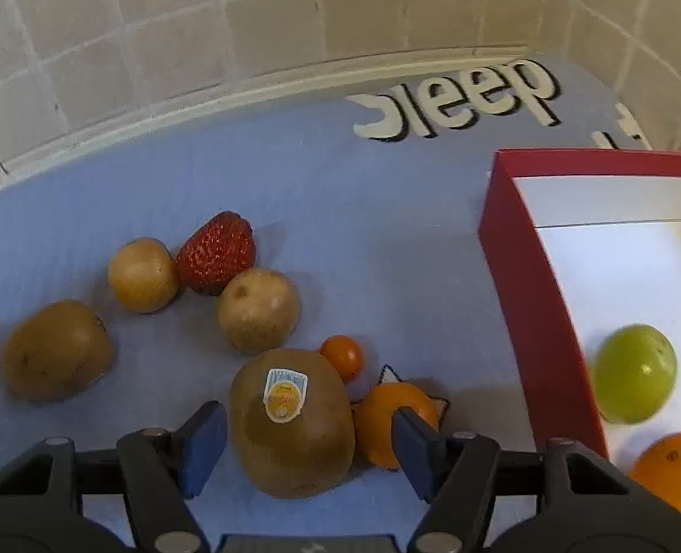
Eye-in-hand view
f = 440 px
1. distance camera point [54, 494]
5.6 centimeters.
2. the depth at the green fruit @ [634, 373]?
17.0 centimeters.
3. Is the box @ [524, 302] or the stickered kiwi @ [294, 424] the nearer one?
The stickered kiwi.
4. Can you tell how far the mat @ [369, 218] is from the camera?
27.9 centimeters.
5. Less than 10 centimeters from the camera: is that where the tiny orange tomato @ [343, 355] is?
No.
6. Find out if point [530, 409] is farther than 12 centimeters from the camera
Yes.
